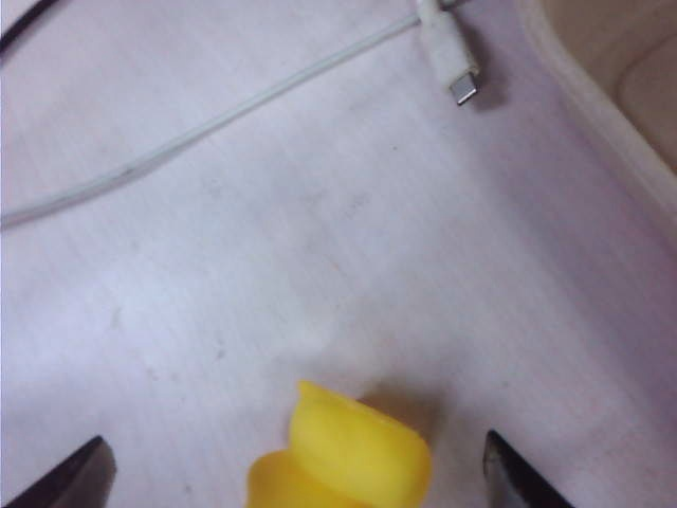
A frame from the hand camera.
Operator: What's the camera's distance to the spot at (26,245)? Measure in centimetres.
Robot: 18.2
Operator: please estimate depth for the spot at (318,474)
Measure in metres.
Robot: 0.106
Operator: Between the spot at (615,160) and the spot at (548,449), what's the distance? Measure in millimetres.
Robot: 78
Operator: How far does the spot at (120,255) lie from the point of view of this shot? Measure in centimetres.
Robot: 17.1
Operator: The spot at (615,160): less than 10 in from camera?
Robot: yes
